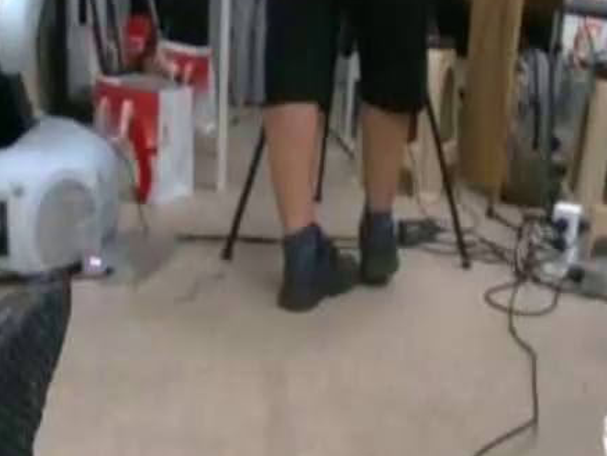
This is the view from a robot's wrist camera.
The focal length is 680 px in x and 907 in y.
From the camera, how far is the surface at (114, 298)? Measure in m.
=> About 1.596 meters.
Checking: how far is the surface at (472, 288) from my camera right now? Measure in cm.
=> Depth: 181.3 centimeters.
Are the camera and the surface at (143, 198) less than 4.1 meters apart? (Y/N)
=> Y
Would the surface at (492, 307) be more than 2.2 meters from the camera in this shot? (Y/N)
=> N
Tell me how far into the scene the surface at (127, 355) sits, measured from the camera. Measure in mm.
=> Its depth is about 1362 millimeters.
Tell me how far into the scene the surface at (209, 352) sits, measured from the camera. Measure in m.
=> Its depth is about 1.401 meters.
